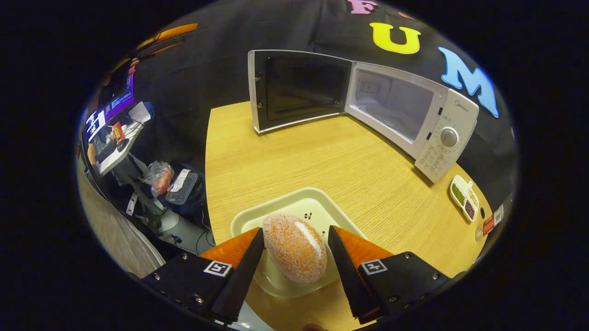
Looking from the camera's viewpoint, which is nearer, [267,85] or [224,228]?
[224,228]

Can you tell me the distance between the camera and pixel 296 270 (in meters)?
0.100

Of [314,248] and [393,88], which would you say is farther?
[393,88]

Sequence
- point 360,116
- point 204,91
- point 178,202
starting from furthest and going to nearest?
point 204,91 > point 178,202 > point 360,116

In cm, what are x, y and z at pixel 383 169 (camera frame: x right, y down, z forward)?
(18.8, 0.1, 27.3)

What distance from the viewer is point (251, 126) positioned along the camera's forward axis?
0.382m

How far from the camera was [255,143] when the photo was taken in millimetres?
323

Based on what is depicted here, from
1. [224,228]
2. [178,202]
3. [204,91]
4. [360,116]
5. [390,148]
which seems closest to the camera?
[224,228]

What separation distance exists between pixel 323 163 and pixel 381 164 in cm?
13.4

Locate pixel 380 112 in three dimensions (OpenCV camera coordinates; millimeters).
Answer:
(266, -200, 373)

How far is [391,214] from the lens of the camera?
0.194 metres

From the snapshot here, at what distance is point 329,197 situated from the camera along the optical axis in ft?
0.681

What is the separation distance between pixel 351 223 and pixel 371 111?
1.300 ft

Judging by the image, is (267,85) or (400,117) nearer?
(267,85)

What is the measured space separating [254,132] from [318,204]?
0.869ft

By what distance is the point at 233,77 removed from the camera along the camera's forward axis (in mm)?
798

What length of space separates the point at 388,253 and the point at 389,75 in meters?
0.437

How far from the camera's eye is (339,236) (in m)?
0.122

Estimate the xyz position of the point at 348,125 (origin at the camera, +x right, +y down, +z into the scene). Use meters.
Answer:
(0.162, -0.152, 0.411)

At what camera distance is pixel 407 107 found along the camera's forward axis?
11.71 inches

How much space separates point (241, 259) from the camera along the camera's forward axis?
0.082m

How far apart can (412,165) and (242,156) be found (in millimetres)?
406

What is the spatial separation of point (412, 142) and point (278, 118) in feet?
1.158
